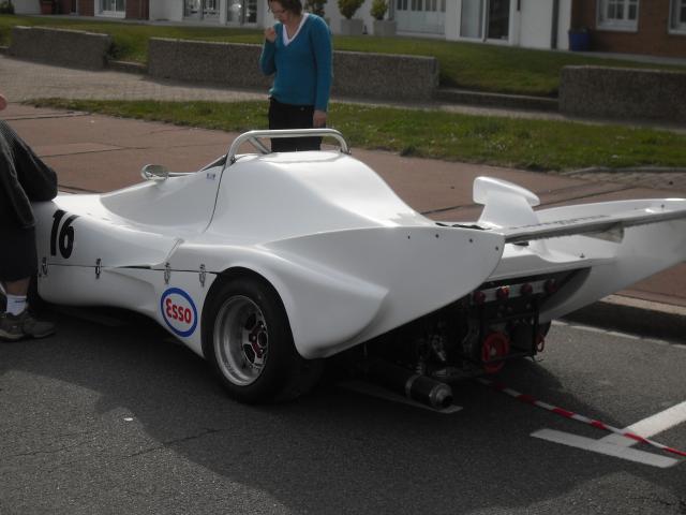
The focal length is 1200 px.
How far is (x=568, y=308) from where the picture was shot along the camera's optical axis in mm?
6152

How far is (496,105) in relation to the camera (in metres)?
19.1

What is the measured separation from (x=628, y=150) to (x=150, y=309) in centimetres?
840

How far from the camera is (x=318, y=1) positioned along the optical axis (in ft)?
108

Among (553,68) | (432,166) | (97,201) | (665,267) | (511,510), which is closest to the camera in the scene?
(511,510)

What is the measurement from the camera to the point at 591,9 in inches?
1113

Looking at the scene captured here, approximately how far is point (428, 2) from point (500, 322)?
91.7 feet

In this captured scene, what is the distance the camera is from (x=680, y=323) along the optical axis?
749cm

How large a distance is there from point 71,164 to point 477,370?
8.06 metres

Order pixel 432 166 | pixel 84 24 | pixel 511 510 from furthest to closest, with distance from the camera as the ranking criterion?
pixel 84 24 → pixel 432 166 → pixel 511 510

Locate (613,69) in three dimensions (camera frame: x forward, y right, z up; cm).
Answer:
(1766, 398, 277)

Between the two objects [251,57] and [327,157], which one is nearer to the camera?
[327,157]

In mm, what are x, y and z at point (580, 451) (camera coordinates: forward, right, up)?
(5402, 1069, -871)

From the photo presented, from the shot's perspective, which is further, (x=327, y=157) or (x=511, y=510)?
(x=327, y=157)

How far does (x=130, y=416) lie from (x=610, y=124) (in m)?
11.9

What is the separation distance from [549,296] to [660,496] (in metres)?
1.46

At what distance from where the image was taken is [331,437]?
5.49 m

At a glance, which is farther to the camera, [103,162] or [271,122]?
[103,162]

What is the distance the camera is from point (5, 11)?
4259 centimetres

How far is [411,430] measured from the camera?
5.62m

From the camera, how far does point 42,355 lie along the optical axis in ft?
21.9

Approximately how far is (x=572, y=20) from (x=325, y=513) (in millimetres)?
25301

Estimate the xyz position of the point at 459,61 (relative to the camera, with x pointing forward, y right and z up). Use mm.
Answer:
(21578, 2092, 3519)
